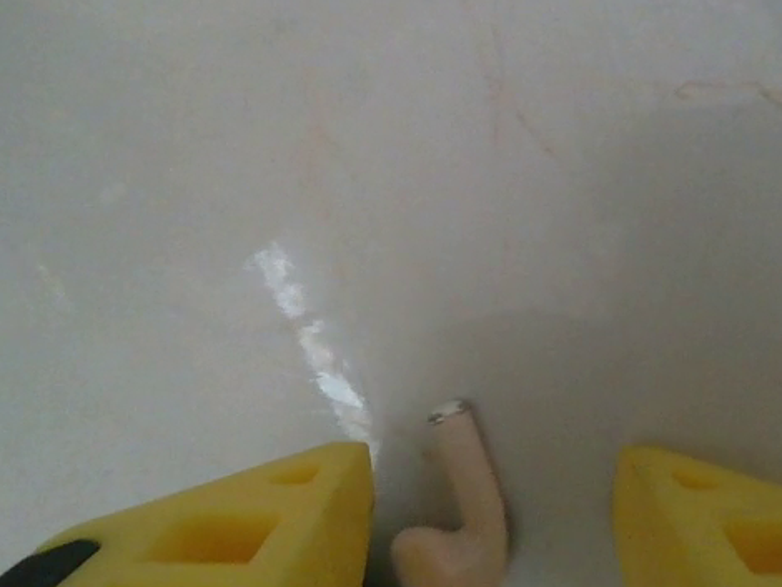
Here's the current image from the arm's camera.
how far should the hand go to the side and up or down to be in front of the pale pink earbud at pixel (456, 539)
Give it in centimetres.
left 0.6 centimetres; down 1.0 centimetres
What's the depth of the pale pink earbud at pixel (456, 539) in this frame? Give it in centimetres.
9.6 centimetres
